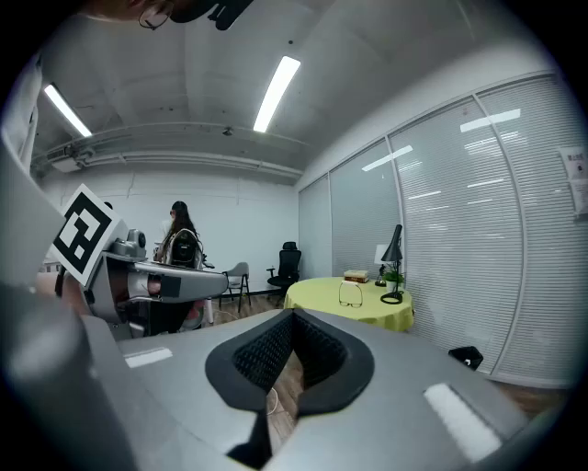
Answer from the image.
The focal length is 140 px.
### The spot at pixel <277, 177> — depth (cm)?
322.1 cm from the camera.

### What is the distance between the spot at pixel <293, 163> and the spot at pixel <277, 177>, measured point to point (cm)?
53.5 cm

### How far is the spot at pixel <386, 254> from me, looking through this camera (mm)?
816 mm or so.

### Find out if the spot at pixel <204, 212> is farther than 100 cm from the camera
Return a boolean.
True

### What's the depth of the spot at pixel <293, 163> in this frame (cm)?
Its depth is about 316.4 cm.

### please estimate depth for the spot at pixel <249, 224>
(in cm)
It's about 283.5 cm away.

